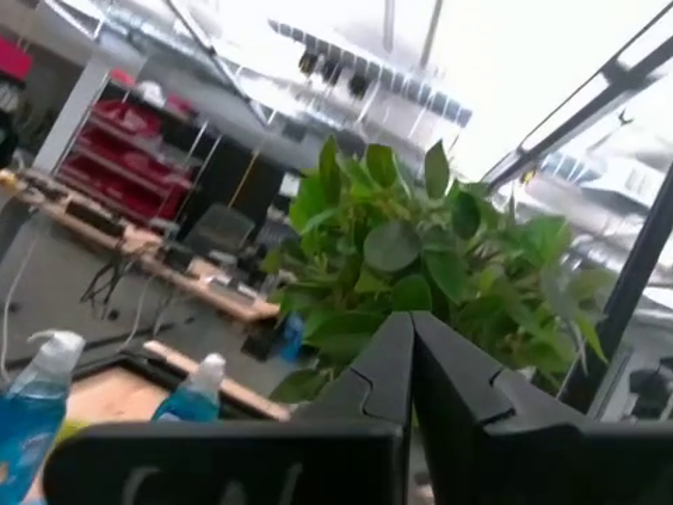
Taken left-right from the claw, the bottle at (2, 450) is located 32.0 centimeters to the left.
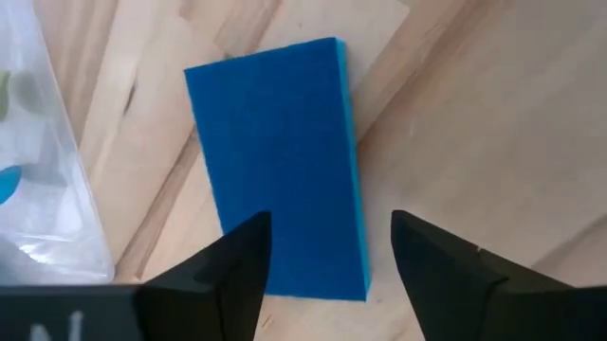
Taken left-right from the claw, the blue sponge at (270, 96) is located 2.3 centimeters to the left.
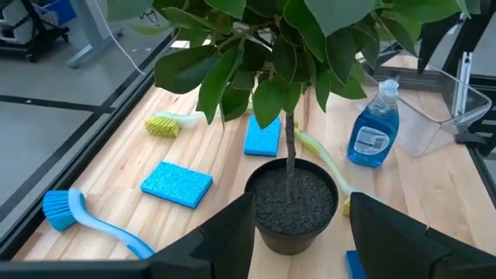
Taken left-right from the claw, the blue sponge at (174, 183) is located 18.8 centimeters to the left.
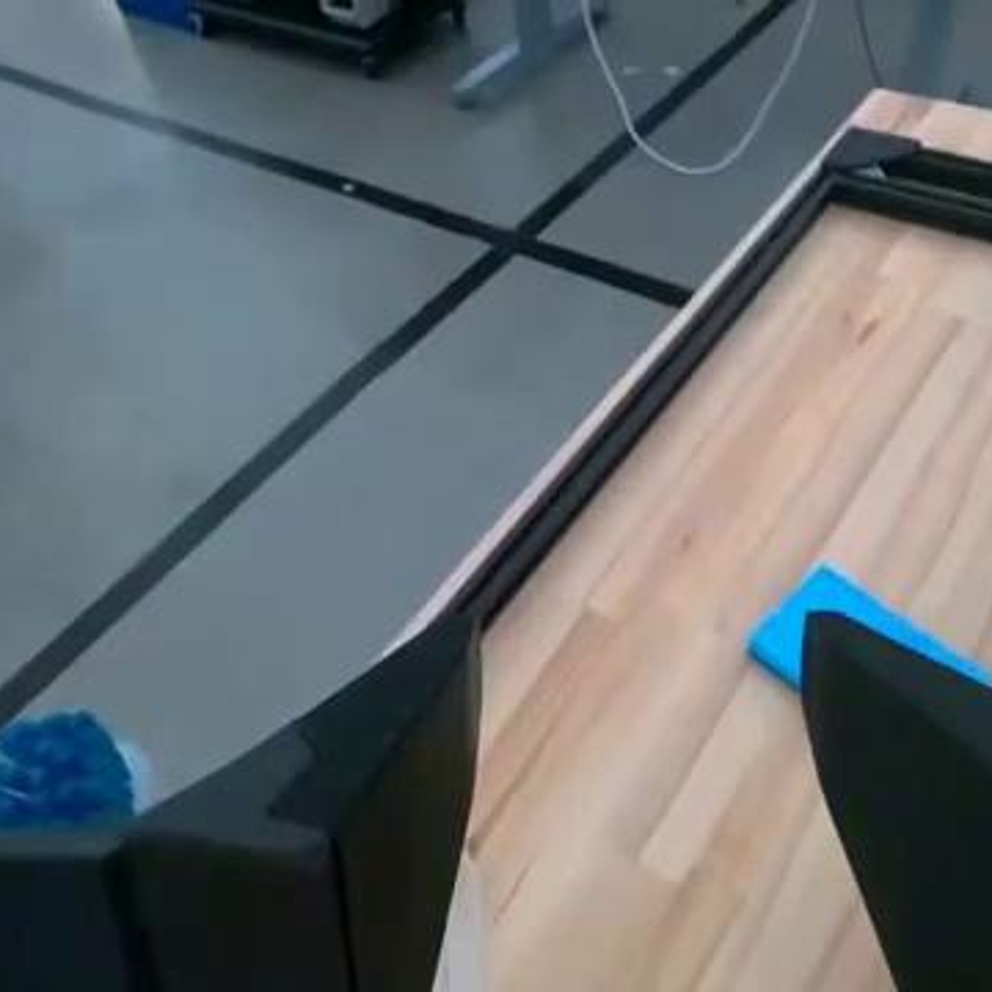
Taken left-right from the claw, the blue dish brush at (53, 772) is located 15.1 centimeters to the left.
